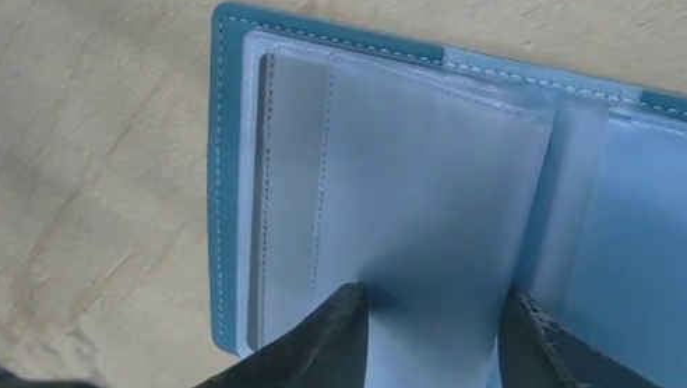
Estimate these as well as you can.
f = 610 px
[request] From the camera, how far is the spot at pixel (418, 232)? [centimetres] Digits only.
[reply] 13.9
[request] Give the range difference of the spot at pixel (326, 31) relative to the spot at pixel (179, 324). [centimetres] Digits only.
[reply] -5.7
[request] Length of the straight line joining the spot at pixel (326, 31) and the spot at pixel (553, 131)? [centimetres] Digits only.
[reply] 5.8
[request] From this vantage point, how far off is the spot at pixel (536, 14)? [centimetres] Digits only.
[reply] 12.3
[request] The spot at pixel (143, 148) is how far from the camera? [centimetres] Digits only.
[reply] 18.0
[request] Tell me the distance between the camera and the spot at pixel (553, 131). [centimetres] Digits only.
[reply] 12.1
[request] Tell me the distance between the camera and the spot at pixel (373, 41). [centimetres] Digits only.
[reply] 13.9
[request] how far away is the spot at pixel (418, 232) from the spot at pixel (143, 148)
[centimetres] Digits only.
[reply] 8.6
